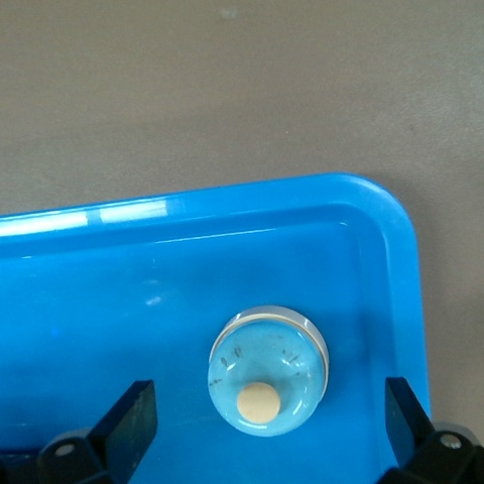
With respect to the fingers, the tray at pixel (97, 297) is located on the left.
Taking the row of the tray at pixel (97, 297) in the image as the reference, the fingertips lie below it.
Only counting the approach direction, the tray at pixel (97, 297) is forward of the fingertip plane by 0.064 m.
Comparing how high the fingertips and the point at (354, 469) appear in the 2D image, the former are higher.
